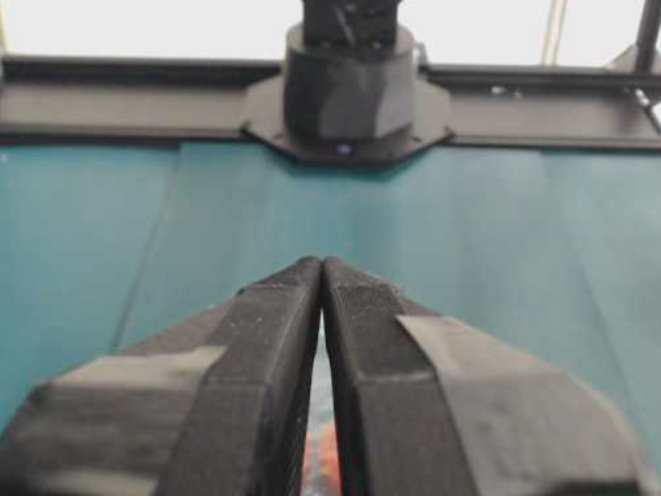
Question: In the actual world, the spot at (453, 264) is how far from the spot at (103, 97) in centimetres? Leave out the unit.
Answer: 45.9

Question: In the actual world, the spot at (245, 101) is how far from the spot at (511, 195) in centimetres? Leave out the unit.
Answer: 30.1

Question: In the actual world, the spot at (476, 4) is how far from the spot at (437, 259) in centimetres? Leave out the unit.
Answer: 77.1

